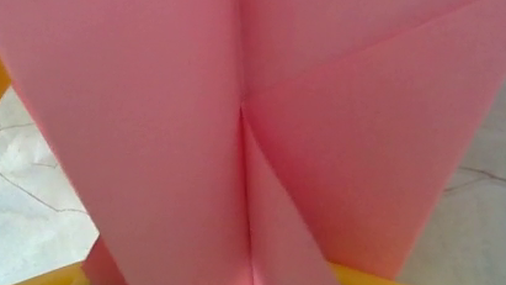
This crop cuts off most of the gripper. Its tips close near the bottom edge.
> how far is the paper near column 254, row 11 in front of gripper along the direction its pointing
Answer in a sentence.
Projected onto the approach axis, the distance from the fingertips to the paper near column 254, row 11 comes to 1.6 cm.
